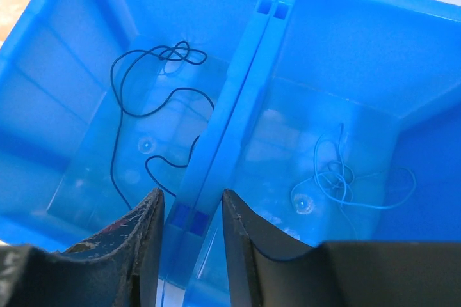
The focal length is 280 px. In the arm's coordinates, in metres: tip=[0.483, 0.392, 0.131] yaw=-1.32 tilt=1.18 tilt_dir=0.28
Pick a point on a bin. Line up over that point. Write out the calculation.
Bin: at (15, 115)
Spot straight below the gripper: (195, 193)
Gap right in the picture ~ -0.127 m
Gap up in the picture ~ 0.058 m
Picture right, in the arm's axes = (cos(yaw), sin(yaw)) = (cos(-1.32), sin(-1.32)) = (0.248, -0.969)
Picture up, in the arm's axes = (-sin(yaw), cos(yaw)) = (0.969, 0.248)
Move = gap right * picture right + gap up * picture up = -0.127 * (0.248, -0.969) + 0.058 * (0.969, 0.248) = (0.025, 0.137) m
Target = tip + move = (0.483, 0.392) + (0.025, 0.137) = (0.508, 0.529) m
Length of the move = sqrt(0.025**2 + 0.137**2) = 0.139 m
Already lined up (within 0.02 m)? 0.139 >= 0.02, so no
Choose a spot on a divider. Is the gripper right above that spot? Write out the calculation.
Divider: at (232, 121)
Spot straight below the gripper: (195, 193)
Gap right in the picture ~ 0.021 m
Gap up in the picture ~ 0.038 m
Picture right, in the arm's axes = (cos(yaw), sin(yaw)) = (cos(-1.32), sin(-1.32)) = (0.248, -0.969)
Picture up, in the arm's axes = (-sin(yaw), cos(yaw)) = (0.969, 0.248)
Move = gap right * picture right + gap up * picture up = 0.021 * (0.248, -0.969) + 0.038 * (0.969, 0.248) = (0.042, -0.011) m
Target = tip + move = (0.483, 0.392) + (0.042, -0.011) = (0.525, 0.381) m
Length of the move = sqrt(0.042**2 + (-0.011)**2) = 0.043 m
Lined up (within 0.02 m)? 0.043 >= 0.02, so no
